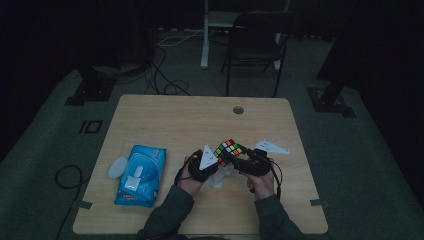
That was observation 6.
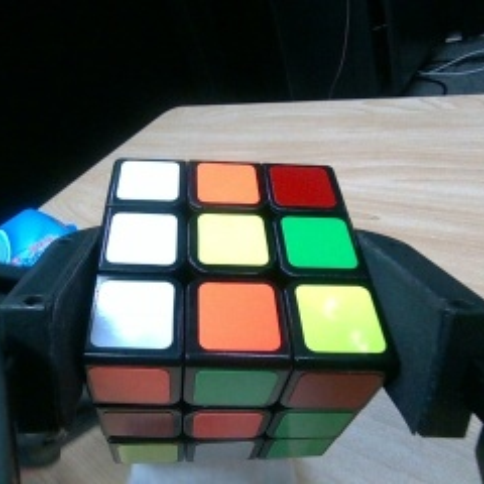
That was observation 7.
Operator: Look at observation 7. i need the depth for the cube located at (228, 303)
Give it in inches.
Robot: 3.1 inches
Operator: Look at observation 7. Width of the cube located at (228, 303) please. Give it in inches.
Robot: 2.0 inches
